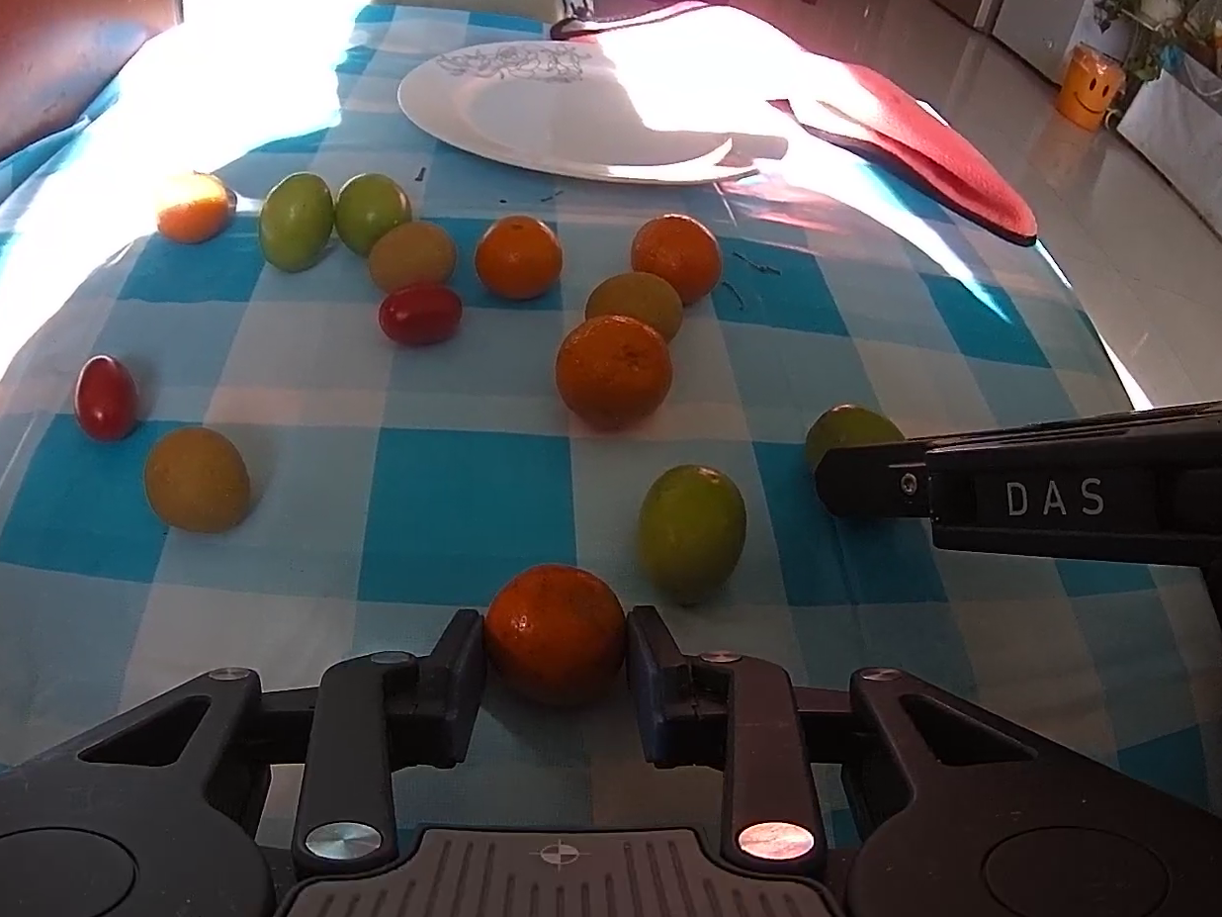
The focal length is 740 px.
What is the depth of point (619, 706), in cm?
16.4
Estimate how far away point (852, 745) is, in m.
0.088
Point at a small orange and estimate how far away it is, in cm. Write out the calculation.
Pixel: (672, 248)
Edges: (641, 228), (717, 281)
Size in pixels = sqrt((717 - 641)^2 + (281 - 228)^2) = 93 px
Actual size ≈ 3.3 cm
Depth = focal length * actual size / size in pixels = 740 * 3.3 / 93 = 26.3 cm
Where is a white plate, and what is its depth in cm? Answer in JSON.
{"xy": [541, 106], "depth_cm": 36.6}
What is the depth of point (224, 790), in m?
0.071
